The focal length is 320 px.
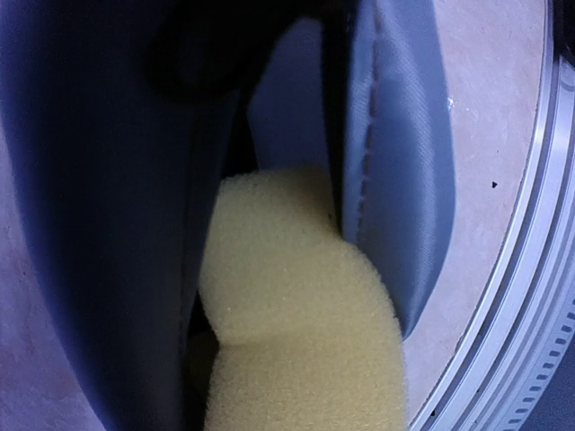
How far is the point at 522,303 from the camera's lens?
165 millimetres

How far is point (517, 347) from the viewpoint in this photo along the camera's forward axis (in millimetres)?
168

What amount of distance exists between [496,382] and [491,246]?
10.5 centimetres

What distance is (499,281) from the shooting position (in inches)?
6.38

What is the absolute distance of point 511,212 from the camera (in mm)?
158

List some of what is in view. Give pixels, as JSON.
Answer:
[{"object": "pouch walls", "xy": [404, 135]}, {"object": "sponge", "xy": [296, 314]}]

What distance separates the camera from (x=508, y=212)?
0.157 meters

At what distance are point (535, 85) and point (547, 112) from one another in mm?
20

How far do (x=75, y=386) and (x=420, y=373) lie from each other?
8.47 inches

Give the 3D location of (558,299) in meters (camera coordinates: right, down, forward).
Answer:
(0.197, 0.061, 0.167)

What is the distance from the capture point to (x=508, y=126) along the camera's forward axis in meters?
0.152

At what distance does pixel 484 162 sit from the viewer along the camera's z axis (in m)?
0.153

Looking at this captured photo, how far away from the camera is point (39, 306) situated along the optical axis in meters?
0.142

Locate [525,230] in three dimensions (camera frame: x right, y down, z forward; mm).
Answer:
(147, 9, 160)

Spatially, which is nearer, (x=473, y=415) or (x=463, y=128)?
(x=463, y=128)

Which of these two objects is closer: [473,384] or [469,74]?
[469,74]

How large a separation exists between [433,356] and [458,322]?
0.025 meters
